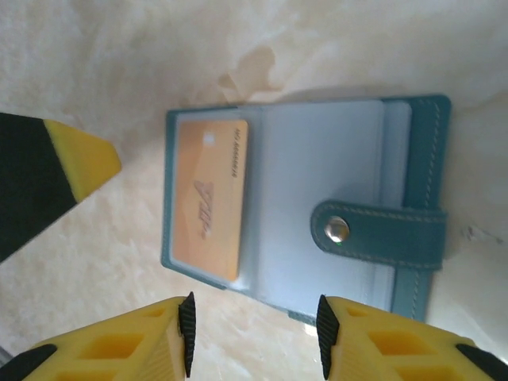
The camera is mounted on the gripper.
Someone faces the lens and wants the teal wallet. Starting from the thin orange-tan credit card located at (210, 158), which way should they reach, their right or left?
left
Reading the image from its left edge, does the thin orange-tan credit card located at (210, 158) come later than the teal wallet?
no
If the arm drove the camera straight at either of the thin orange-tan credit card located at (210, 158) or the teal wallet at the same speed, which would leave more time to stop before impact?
the thin orange-tan credit card
